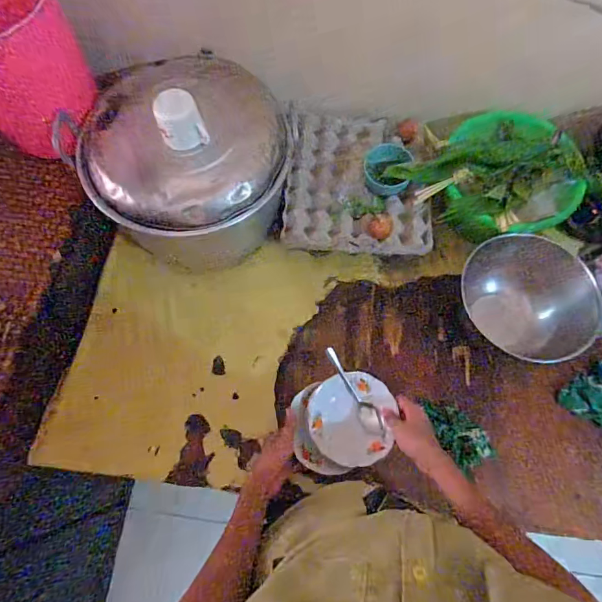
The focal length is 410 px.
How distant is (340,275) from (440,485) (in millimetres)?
447

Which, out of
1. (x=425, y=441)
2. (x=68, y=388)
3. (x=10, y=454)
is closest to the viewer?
(x=425, y=441)

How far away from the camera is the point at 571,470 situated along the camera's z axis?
759 millimetres

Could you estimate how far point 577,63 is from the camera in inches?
48.10

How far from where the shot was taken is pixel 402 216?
0.81 m

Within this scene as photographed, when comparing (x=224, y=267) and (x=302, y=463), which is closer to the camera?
(x=302, y=463)

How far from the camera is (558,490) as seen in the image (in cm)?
75.7

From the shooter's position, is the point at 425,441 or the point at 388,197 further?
the point at 388,197

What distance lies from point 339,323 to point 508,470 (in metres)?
0.43

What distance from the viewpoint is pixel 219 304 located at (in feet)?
2.85

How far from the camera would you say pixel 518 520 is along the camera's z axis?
753 mm

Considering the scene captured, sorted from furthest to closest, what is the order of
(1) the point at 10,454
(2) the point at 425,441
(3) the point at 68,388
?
(3) the point at 68,388 → (1) the point at 10,454 → (2) the point at 425,441

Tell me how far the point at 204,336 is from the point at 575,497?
776mm

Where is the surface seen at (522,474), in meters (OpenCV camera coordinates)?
(0.422, 0.331, 0.774)

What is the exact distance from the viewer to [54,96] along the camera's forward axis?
0.75 m

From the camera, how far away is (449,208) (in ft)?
2.72

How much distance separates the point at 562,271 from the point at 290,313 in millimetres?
529

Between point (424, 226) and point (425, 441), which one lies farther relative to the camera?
point (424, 226)

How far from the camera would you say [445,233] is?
2.818 feet

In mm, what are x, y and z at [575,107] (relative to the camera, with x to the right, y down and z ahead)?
(863, -610, 1279)

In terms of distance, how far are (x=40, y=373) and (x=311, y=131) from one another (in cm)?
74.2

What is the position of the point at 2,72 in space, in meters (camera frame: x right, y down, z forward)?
(-0.507, -0.388, 0.689)

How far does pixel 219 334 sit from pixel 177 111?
43.1cm
